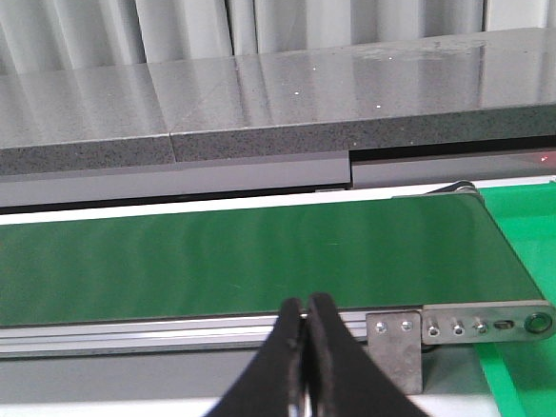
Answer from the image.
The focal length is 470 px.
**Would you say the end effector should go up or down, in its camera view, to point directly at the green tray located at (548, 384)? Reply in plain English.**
Pointing the TCP at the green tray located at (548, 384) means moving it in the image down.

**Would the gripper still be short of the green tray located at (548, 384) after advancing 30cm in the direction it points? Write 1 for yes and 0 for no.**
0

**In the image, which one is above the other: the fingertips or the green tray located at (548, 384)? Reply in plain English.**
The fingertips appear above the green tray located at (548, 384) in the image.

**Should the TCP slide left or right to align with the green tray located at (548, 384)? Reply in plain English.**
The green tray located at (548, 384) is positioned to the gripper's right.

